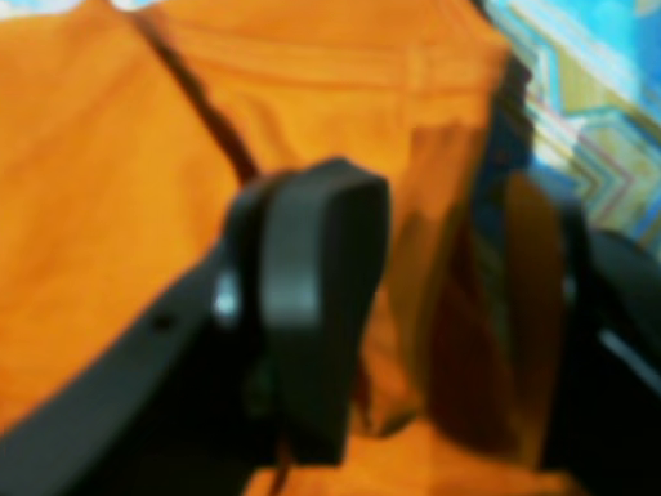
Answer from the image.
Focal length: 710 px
is the surface at 380,461 closer than 0.33m to the camera
True or false?
Answer:
True.
How far from the camera would you say the surface at 330,303 is?
Answer:
0.087m.
I want to know how far the surface at 317,342 is from the camera.
Answer:
0.084m.
How far off is the surface at 101,304 from the surface at 275,146?
Answer:
0.065m.
Estimate the true distance between the surface at 330,303 and the surface at 264,17.
Answer:
0.112m.
What's the z-distance of the surface at 264,17 from the camera?
Answer:
0.178m.
